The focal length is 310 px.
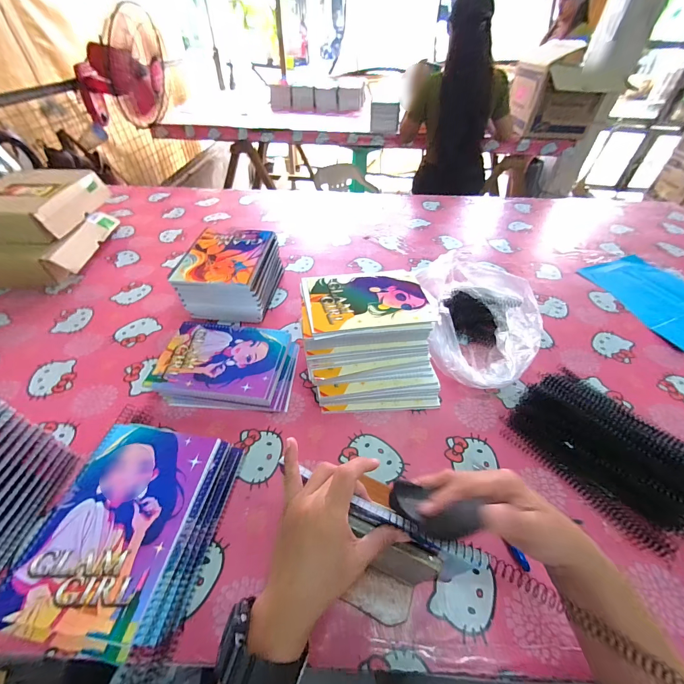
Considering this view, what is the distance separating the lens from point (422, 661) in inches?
12.66

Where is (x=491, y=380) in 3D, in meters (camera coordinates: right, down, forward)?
(0.239, 0.061, 0.504)

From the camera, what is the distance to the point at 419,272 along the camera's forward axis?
65.8 centimetres

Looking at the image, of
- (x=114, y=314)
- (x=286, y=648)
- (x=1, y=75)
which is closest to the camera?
(x=286, y=648)

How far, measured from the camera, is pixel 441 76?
4.445ft

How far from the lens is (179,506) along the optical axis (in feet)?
1.159

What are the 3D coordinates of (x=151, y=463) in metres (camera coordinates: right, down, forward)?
(-0.236, 0.151, 0.386)

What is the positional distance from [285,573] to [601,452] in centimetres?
45.0

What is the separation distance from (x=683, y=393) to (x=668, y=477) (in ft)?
0.800

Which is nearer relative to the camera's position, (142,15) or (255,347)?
(255,347)

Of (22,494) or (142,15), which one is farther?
(142,15)

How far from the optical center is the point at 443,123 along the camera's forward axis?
1452mm

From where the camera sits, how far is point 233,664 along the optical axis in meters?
0.218

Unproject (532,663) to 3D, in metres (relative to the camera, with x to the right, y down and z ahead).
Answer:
(0.194, 0.329, 0.322)

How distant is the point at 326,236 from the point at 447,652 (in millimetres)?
877

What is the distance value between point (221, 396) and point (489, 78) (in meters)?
1.691

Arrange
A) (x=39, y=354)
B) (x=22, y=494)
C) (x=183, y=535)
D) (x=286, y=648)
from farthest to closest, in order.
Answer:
(x=39, y=354) > (x=22, y=494) > (x=183, y=535) > (x=286, y=648)

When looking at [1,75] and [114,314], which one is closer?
[114,314]

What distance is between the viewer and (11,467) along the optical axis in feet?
1.201

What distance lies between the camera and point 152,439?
1.343 ft

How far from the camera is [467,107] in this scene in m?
1.402

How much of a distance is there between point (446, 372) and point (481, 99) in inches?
57.64

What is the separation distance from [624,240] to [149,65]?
194.0 cm
